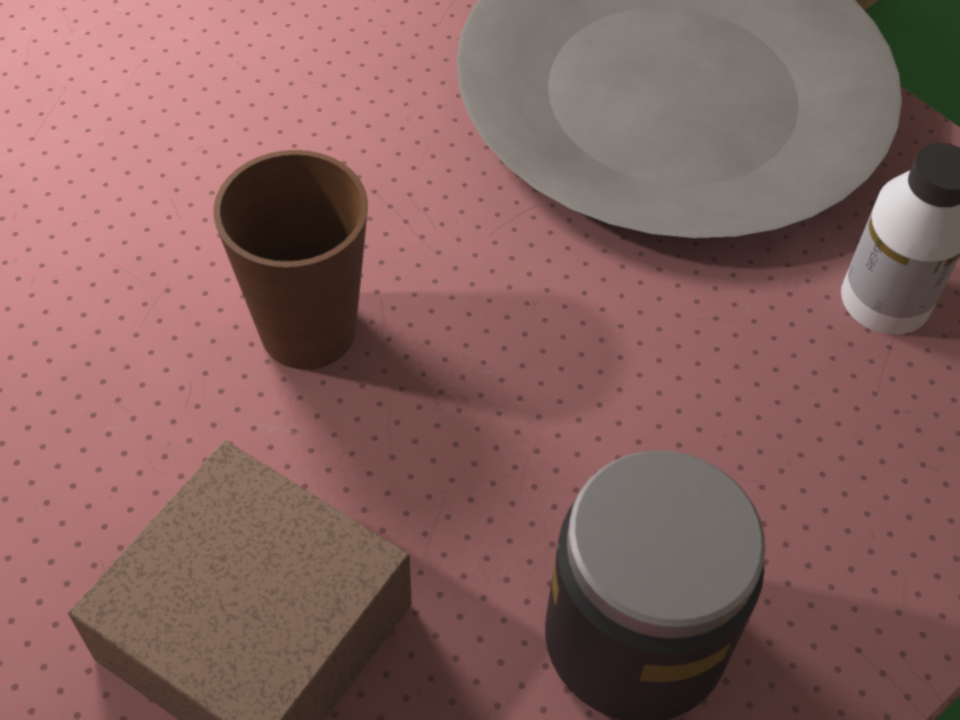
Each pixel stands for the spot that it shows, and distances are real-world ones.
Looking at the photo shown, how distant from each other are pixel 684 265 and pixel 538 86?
0.152 metres

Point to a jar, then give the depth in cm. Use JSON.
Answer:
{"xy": [653, 584], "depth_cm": 50.3}

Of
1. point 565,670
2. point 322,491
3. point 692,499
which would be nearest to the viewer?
point 692,499

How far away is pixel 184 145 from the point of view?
30.19 inches

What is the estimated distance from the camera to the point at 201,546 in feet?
1.850

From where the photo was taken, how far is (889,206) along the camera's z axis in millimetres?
650

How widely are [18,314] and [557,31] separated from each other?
0.364 metres

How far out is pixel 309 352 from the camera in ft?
2.181

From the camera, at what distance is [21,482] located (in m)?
0.639

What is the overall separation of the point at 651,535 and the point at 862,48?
41.7cm

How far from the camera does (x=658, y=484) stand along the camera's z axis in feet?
1.731

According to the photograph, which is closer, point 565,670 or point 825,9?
point 565,670

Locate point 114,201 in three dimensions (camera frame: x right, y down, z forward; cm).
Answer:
(-20.5, -8.9, 74.1)

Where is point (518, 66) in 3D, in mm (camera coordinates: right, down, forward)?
(23, -177, 797)

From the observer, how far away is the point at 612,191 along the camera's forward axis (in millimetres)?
740

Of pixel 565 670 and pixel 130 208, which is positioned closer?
pixel 565 670

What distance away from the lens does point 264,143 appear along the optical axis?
769 mm

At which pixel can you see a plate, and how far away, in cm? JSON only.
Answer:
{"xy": [683, 106], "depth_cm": 78.9}

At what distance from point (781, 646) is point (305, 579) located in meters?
0.219
